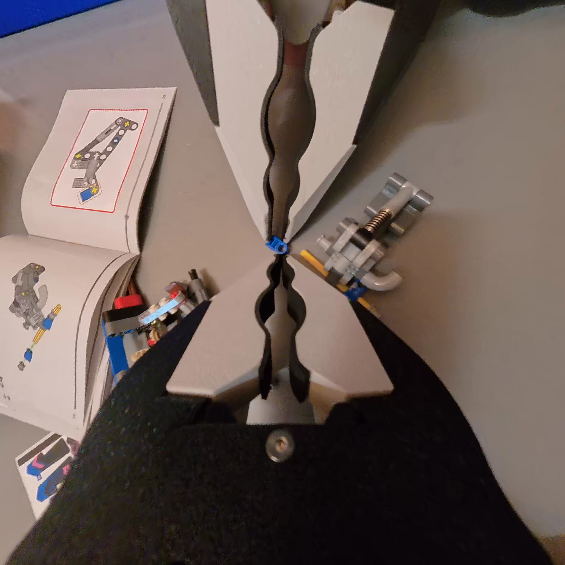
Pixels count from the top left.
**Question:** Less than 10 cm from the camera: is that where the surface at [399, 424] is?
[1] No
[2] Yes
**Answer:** [2] Yes

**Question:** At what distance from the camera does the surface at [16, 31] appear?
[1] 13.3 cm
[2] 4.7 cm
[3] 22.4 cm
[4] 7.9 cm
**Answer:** [3] 22.4 cm

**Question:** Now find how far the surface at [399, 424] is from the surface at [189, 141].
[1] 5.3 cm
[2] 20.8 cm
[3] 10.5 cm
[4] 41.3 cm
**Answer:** [2] 20.8 cm

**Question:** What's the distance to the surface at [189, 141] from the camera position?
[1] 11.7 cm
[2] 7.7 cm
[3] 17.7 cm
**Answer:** [3] 17.7 cm

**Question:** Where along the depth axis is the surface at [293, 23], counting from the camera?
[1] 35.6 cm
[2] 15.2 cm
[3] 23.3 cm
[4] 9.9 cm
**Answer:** [4] 9.9 cm

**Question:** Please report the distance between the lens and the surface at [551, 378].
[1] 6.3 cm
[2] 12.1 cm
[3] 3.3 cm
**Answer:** [2] 12.1 cm

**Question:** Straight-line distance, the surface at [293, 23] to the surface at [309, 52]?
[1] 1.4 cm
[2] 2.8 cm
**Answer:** [2] 2.8 cm

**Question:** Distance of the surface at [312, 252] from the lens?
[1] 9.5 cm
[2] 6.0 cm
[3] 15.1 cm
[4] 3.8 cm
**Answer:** [3] 15.1 cm

